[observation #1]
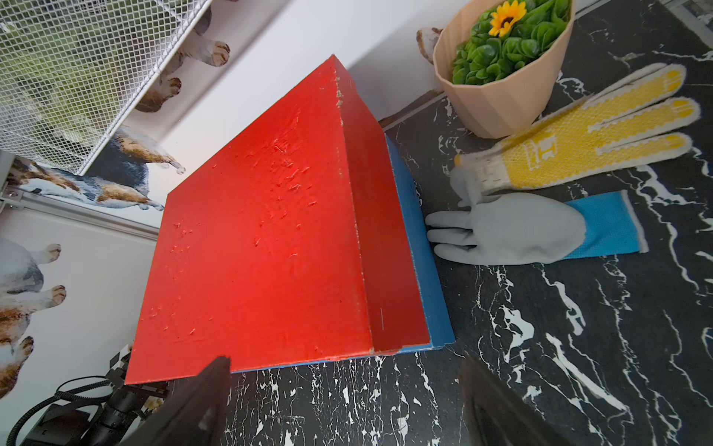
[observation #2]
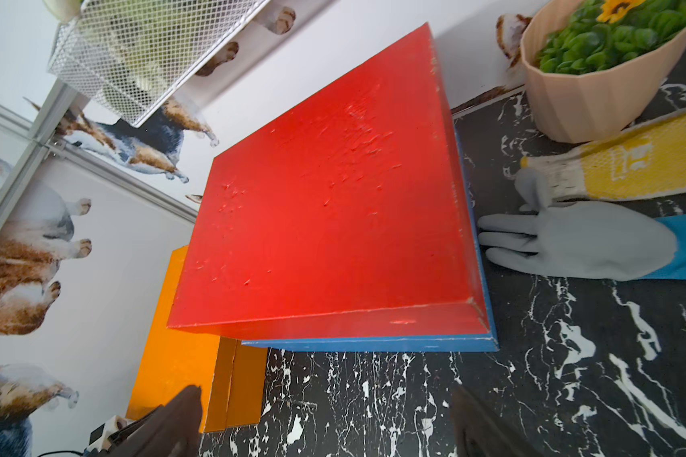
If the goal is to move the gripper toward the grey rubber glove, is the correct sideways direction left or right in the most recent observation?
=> Right
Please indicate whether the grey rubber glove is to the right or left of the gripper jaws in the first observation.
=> Right
